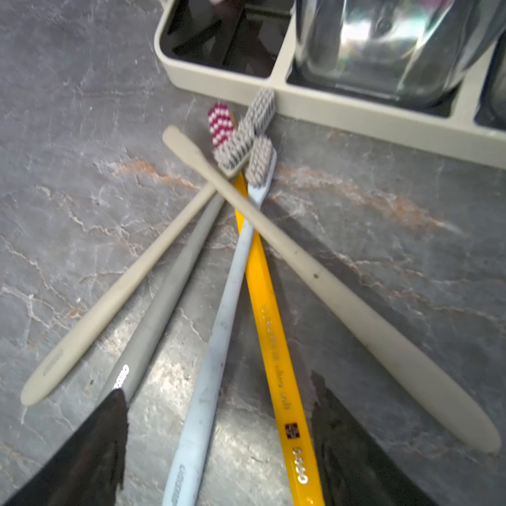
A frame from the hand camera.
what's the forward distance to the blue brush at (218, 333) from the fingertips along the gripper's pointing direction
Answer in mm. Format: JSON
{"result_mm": 39}
